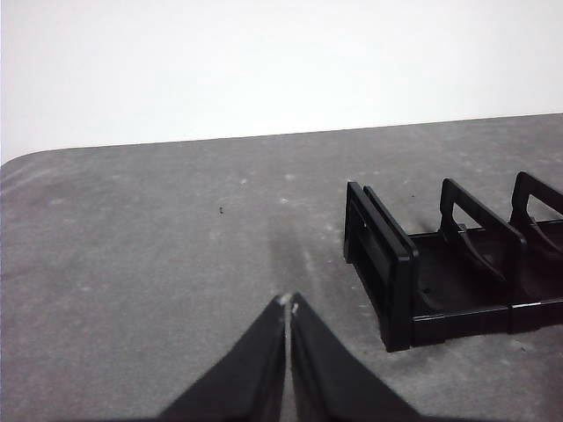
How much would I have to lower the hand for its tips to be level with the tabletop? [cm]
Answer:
13.5 centimetres
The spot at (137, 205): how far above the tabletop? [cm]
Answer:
0.0 centimetres
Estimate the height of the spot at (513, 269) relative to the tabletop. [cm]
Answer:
5.0 centimetres
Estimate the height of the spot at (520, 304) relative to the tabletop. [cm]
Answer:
2.3 centimetres
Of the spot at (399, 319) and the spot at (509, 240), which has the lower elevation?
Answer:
the spot at (399, 319)
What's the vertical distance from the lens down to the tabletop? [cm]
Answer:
22.0 centimetres
